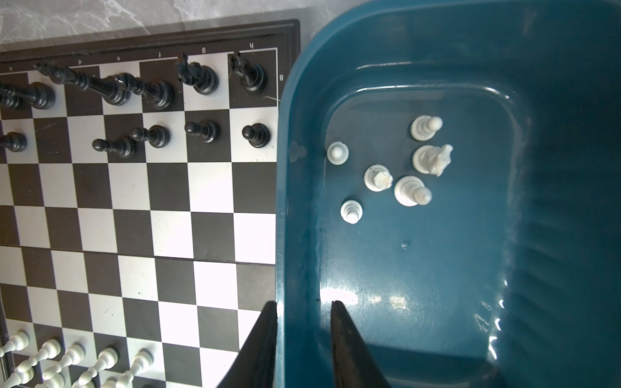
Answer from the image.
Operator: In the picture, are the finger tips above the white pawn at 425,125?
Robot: No.
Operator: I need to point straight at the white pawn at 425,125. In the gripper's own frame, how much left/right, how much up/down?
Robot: In the tool frame, pointing the fingers straight at the white pawn at 425,125 calls for a shift of 7.9 cm to the right and 5.8 cm up.
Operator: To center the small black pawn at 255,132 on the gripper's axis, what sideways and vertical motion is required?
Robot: Translate 2.8 cm to the left and 5.5 cm up.
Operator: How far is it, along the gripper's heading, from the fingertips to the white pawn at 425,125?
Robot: Roughly 7.8 cm ahead of the tips.
